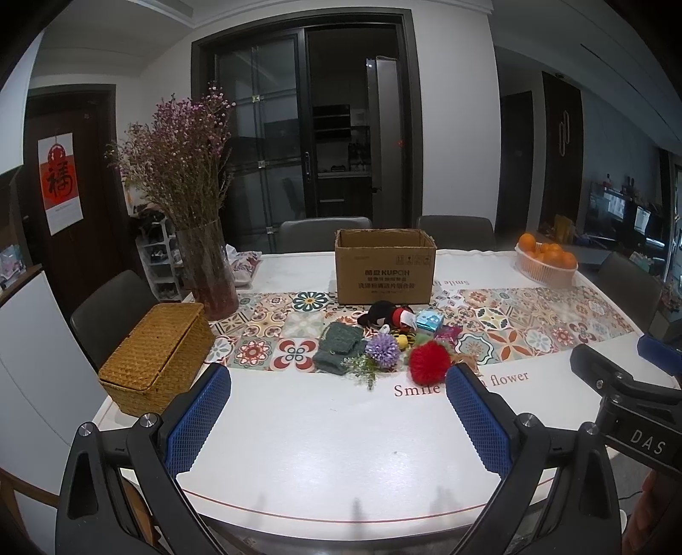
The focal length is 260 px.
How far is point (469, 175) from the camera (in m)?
1.485
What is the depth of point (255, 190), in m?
1.745
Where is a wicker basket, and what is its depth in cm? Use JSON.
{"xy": [154, 365], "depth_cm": 34.8}
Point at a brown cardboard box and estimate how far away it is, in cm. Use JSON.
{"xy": [380, 264], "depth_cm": 58.1}
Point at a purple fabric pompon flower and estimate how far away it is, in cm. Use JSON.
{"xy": [382, 347], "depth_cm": 43.6}
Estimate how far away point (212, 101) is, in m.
0.390
